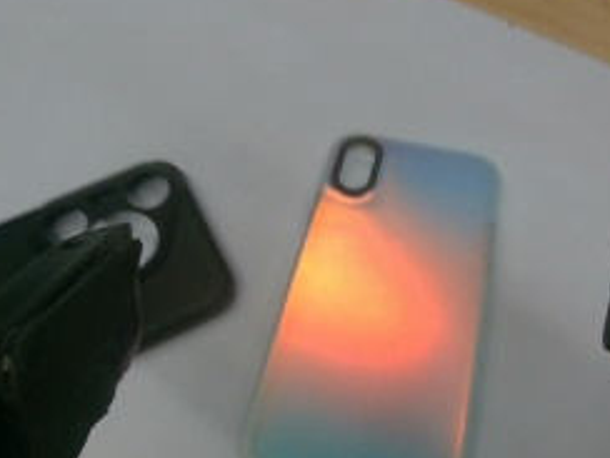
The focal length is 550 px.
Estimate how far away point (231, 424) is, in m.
0.19
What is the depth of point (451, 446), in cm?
18.4
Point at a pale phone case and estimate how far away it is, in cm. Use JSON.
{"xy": [376, 324], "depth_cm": 20.6}
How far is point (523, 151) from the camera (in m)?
0.25
